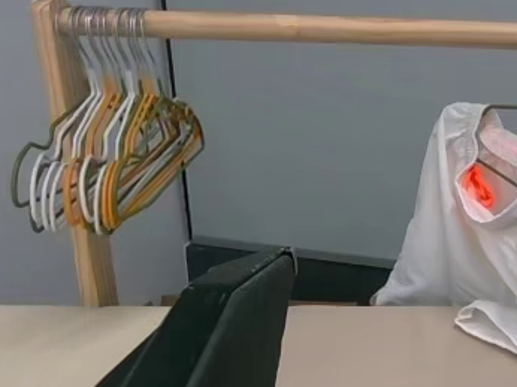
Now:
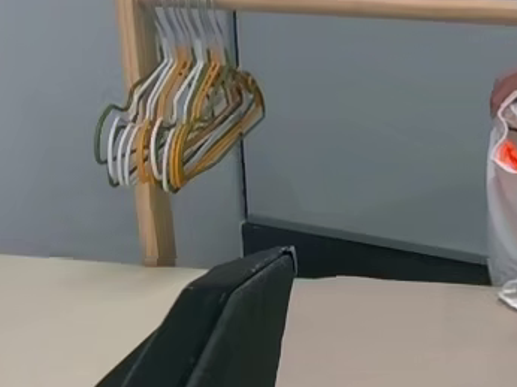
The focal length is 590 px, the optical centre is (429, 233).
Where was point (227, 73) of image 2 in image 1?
[162, 105]
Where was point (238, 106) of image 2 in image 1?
[175, 139]
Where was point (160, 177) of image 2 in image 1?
[91, 218]
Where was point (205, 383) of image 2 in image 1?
on the gripper
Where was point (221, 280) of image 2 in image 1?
on the gripper
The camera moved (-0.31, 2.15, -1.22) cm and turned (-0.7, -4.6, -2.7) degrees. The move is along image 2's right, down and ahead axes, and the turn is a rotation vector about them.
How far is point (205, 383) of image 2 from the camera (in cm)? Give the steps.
In image 1: it moves with the camera, so can't triangulate
Depth: about 6.6 cm
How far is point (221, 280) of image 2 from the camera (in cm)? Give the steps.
In image 1: it moves with the camera, so can't triangulate
Depth: about 8.2 cm
